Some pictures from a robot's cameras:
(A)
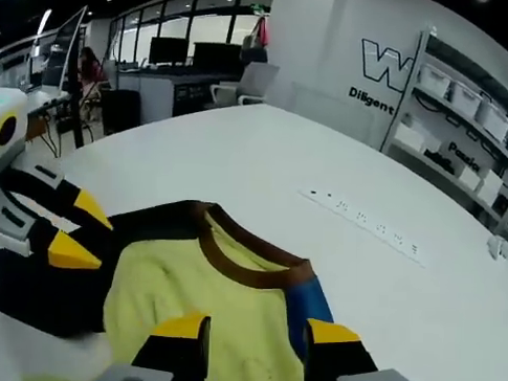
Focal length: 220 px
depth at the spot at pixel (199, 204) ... 25.6 cm
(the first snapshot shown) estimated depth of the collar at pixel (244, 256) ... 24.3 cm
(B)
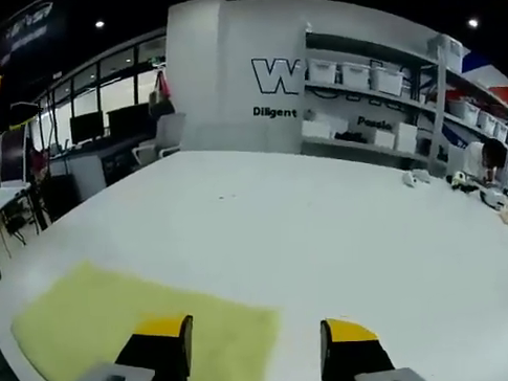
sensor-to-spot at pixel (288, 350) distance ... 19.5 cm
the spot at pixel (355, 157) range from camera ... 248.5 cm
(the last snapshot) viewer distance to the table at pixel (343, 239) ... 40.6 cm
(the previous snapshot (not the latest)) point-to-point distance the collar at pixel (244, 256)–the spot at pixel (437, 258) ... 39.2 cm
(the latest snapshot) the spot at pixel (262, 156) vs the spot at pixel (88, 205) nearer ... the spot at pixel (88, 205)
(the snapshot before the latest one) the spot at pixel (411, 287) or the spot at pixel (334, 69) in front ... the spot at pixel (411, 287)
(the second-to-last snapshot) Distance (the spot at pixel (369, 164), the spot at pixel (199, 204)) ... 58.8 cm
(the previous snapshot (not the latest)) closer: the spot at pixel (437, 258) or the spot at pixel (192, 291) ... the spot at pixel (192, 291)
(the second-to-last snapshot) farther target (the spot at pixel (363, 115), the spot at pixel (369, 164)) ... the spot at pixel (363, 115)
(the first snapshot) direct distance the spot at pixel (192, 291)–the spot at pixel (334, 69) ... 262.9 cm
